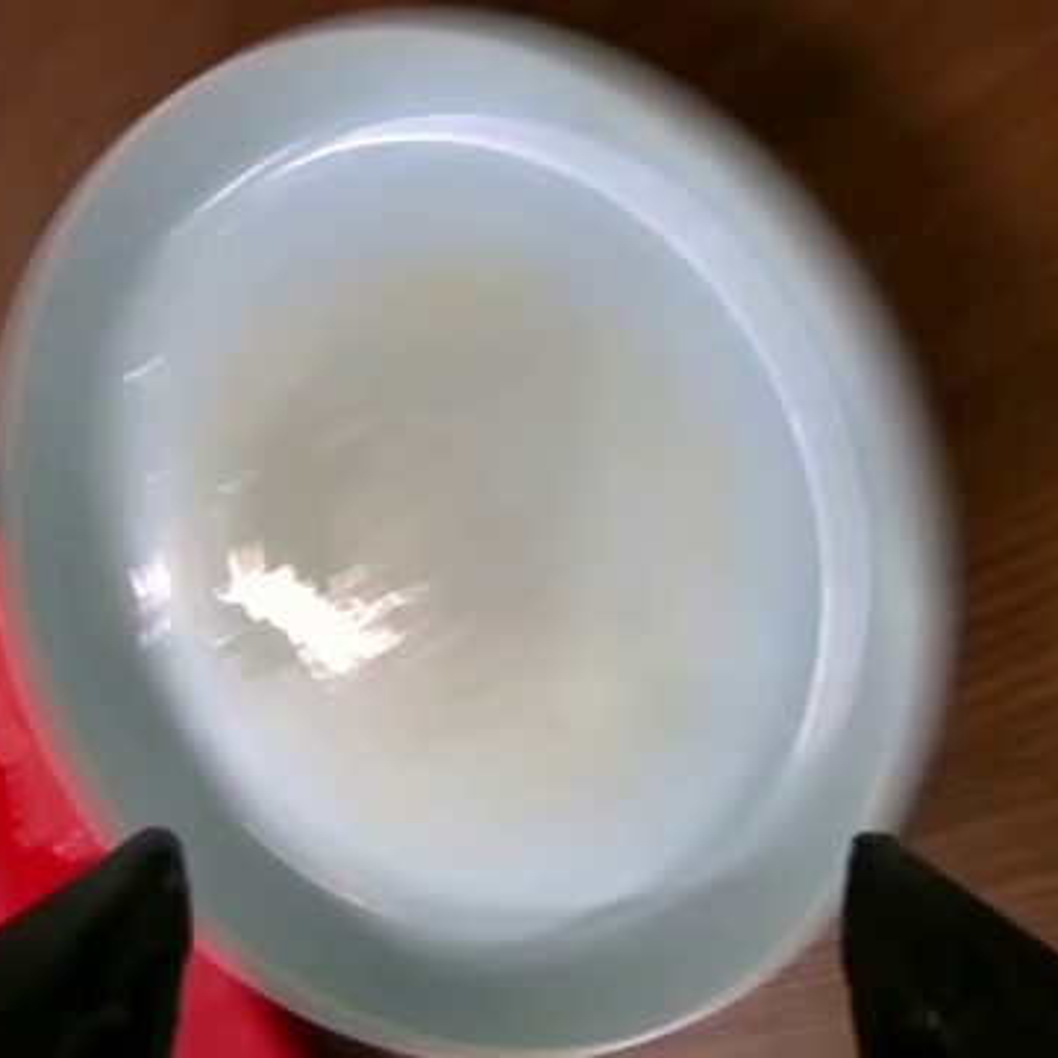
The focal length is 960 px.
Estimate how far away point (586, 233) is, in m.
0.16
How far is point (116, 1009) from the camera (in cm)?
8.0
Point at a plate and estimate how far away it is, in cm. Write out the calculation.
Pixel: (468, 509)
Opposite edges: (138, 127), (813, 934)
Size in pixels = sqrt((813 - 138)**2 + (934 - 127)**2) = 1052 px
Actual size ~ 18.0 cm
Distance from the camera = focal length * actual size / size in pixels = 960 * 18.0 / 1052 = 16.4 cm
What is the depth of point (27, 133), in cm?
22.3
